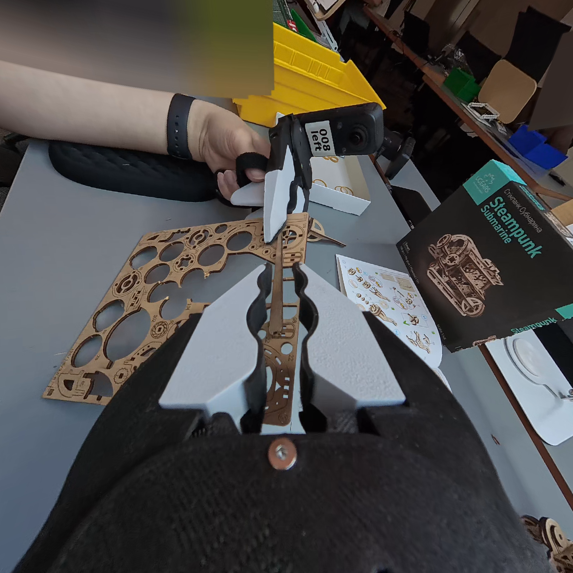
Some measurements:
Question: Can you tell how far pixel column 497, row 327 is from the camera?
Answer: 0.291 m

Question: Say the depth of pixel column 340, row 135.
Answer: 0.255 m

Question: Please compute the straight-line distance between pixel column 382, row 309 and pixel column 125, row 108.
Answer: 0.378 m

